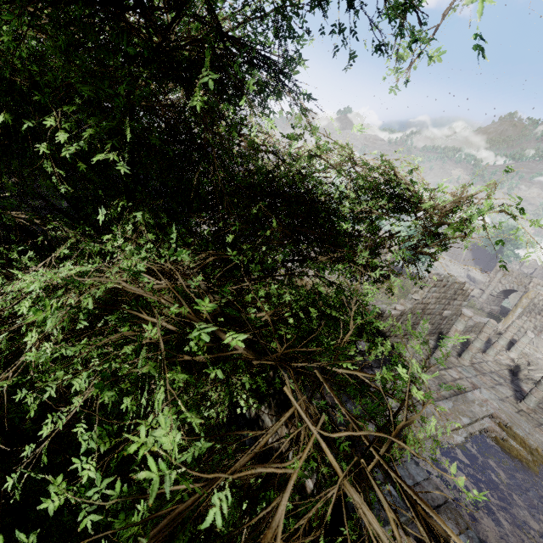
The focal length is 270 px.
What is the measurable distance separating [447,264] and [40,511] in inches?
3085

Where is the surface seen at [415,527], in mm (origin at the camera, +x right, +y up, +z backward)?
(4229, -7523, -7984)

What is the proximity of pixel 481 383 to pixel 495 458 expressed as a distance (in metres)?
5.49

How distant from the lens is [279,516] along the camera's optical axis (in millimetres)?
852

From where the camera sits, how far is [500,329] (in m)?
24.3

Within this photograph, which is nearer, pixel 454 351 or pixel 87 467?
pixel 87 467

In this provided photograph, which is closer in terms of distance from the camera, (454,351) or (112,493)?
(112,493)

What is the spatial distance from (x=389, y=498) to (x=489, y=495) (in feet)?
33.9

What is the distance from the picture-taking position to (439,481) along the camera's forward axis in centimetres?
994

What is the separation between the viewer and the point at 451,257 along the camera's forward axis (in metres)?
74.0

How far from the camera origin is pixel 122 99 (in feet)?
6.75

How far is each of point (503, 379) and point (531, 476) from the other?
749 cm

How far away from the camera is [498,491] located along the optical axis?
10.3 meters

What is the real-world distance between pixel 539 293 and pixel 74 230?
3317 cm

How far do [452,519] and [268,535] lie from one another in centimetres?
1131

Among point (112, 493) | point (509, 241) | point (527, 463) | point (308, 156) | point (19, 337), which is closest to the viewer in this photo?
point (112, 493)

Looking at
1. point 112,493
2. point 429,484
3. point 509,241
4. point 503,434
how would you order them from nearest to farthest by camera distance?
1. point 112,493
2. point 429,484
3. point 503,434
4. point 509,241

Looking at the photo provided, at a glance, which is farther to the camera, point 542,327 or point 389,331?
point 542,327

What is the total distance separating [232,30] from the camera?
2.35m

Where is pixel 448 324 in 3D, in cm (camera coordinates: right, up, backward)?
(1298, -389, -1992)

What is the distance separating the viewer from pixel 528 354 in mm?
21844

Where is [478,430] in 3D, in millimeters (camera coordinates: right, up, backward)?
(9833, -7571, -12922)

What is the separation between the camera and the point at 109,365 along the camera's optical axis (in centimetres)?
149
